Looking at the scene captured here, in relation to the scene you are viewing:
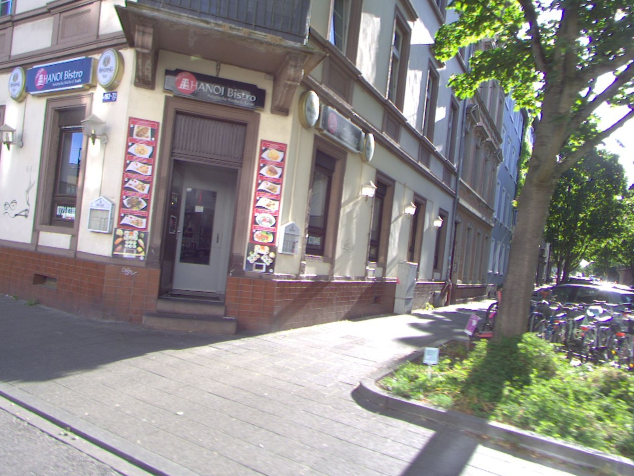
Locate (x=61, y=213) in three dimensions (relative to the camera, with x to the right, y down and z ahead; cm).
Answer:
(-456, -42, 811)

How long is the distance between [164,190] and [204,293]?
2429 mm

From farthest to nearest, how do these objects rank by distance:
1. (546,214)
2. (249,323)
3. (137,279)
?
(249,323) > (137,279) > (546,214)

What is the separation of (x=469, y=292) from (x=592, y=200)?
36.8ft

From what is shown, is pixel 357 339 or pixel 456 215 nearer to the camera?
pixel 357 339

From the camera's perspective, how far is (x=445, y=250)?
17882 millimetres

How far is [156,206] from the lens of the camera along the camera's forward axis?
7154 mm

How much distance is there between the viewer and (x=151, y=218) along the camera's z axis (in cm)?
712

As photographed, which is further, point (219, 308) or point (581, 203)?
point (581, 203)

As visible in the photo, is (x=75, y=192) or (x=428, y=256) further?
(x=428, y=256)

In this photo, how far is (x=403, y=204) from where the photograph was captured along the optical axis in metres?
13.2

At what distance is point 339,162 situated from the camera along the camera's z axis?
960 centimetres

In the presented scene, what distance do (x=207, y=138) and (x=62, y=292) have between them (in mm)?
3372

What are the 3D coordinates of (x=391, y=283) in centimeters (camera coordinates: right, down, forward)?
(200, 117, 1258)

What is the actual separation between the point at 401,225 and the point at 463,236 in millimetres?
8362

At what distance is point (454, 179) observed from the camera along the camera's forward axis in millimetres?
18320

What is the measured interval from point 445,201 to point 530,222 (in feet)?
36.7

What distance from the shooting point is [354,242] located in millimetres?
10425

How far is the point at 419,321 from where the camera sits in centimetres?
1203

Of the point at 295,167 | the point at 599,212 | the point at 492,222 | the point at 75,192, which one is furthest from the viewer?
the point at 599,212

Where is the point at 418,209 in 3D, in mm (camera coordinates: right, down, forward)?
(3229, -849, 14870)

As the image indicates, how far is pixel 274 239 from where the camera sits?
767cm

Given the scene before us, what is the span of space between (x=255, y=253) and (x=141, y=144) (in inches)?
94.4
